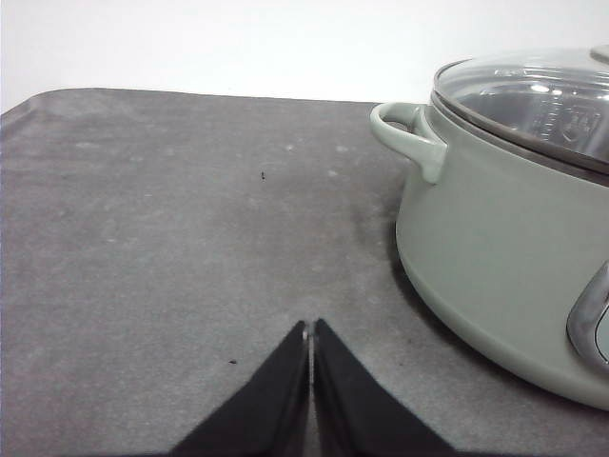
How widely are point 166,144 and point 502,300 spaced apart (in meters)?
0.43

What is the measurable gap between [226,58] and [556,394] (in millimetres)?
623

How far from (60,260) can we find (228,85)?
0.45m

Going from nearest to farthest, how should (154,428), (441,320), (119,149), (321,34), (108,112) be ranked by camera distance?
(154,428)
(441,320)
(119,149)
(108,112)
(321,34)

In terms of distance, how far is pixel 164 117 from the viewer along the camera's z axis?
1.978 ft

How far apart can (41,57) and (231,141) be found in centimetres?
36.5

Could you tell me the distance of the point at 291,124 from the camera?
616 millimetres

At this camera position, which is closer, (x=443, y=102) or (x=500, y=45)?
(x=443, y=102)

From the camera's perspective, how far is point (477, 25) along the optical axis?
26.43 inches

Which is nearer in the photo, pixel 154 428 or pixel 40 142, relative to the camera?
pixel 154 428

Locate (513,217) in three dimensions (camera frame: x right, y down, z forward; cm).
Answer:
(9.4, -0.5, 20.7)

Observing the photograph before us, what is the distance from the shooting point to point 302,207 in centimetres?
42.0

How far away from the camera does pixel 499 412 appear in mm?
240

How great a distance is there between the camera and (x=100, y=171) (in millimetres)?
454

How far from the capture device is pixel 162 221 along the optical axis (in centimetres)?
38.2

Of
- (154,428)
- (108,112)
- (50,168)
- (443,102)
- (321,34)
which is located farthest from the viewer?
(321,34)

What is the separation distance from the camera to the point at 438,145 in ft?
0.79

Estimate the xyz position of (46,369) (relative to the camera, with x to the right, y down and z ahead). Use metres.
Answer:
(-0.153, 0.081, 0.246)

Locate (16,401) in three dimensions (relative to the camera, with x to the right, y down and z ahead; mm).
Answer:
(-158, 92, 228)

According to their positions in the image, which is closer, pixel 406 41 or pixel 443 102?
pixel 443 102

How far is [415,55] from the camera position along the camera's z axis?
69.1cm

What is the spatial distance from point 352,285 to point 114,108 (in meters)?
0.48

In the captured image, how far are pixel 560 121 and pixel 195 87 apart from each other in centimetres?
54.2
